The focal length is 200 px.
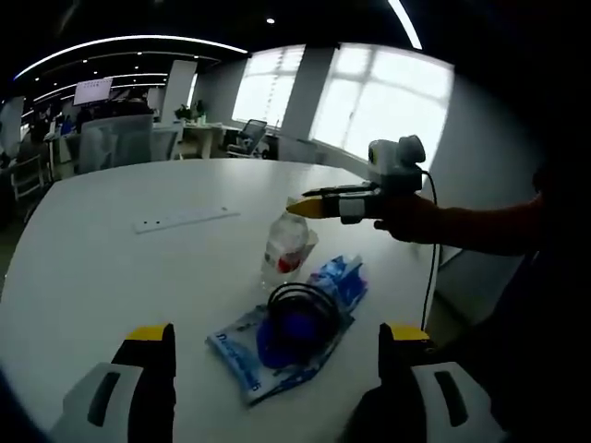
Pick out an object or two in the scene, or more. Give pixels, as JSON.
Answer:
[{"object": "water bottle", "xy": [285, 245]}]

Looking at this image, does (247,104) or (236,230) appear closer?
(236,230)

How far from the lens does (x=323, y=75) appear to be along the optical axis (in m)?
2.18

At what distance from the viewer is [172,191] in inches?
21.64

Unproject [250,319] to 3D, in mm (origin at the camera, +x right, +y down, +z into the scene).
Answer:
(-61, 136, 281)

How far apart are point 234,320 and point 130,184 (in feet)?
2.16

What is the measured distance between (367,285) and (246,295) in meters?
0.27

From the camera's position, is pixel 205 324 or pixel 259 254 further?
pixel 259 254

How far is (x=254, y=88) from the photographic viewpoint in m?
3.24

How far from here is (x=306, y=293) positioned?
1.118 feet

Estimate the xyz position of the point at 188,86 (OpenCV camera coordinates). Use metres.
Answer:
(-2.605, -3.800, 3.461)

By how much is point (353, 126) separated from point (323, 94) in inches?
28.46

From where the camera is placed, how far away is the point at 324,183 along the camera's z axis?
937 millimetres

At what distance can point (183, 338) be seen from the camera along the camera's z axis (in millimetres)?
224

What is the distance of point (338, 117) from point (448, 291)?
2.66 m

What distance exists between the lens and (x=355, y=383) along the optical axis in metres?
0.22

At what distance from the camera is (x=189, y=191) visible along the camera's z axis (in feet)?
1.88

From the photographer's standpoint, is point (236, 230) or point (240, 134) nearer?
point (236, 230)
